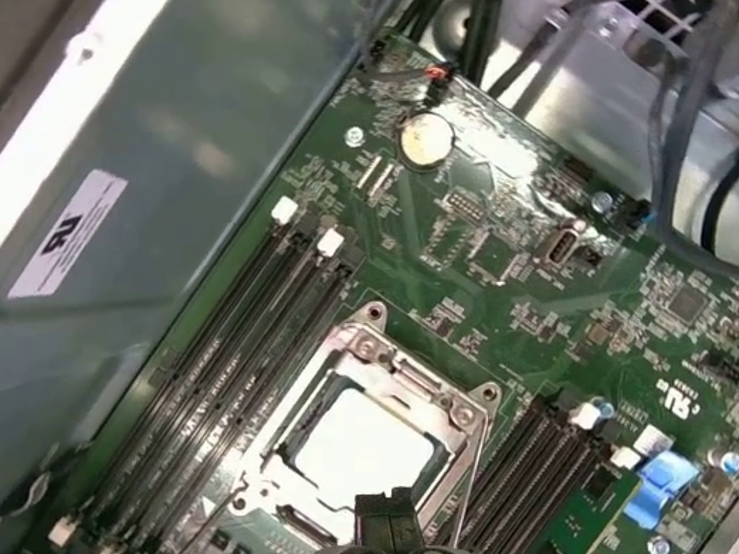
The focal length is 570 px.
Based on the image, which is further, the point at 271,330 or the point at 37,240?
the point at 271,330

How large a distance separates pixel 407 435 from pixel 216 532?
8.7 centimetres

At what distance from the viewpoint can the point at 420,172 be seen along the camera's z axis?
223mm

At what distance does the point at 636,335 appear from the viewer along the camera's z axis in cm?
22.6

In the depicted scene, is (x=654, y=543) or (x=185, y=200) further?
(x=654, y=543)

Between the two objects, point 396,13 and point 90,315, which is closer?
point 90,315

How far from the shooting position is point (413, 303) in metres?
0.223

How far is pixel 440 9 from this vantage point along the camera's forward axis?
240 mm

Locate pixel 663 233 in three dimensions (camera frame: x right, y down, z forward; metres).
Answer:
(0.107, -0.016, 0.208)

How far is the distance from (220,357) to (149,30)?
0.162 meters

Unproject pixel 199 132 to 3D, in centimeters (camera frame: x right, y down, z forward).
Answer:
(-4.1, -3.5, 13.6)

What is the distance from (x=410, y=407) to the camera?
0.215m

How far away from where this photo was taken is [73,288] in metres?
0.127

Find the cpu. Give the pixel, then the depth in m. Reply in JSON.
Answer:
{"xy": [356, 448], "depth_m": 0.214}

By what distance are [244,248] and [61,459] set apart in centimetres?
11.0

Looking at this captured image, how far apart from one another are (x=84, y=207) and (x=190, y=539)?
164 mm

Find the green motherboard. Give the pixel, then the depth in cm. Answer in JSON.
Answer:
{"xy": [526, 275], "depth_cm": 22.5}

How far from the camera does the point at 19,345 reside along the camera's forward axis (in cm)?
12.0

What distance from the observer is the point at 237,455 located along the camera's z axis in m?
0.220
